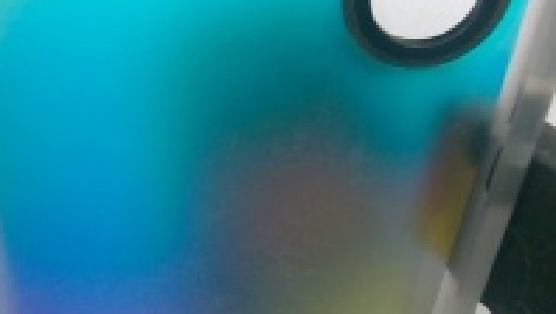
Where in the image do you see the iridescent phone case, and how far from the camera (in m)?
(217, 172), 0.076 m

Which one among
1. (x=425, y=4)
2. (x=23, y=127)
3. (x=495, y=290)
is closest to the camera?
(x=23, y=127)

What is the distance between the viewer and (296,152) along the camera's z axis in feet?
0.25

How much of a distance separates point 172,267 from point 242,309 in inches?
0.46

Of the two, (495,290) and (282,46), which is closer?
(282,46)

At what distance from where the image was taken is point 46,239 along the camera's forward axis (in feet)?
0.25

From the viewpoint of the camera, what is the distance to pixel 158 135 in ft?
0.24

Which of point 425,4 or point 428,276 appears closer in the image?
point 428,276

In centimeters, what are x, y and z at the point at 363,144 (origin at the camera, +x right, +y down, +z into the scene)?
(1.0, -0.2, 7.7)

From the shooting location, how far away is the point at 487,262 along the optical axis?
8.8 centimetres

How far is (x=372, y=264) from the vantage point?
0.276 feet

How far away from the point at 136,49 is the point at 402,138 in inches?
1.31

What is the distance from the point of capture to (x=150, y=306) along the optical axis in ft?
0.28

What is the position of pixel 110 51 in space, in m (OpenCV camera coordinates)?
(-0.019, -0.012, 0.068)

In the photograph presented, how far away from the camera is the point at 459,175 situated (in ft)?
0.26

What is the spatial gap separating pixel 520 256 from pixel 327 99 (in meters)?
0.03

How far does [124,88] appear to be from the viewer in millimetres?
70
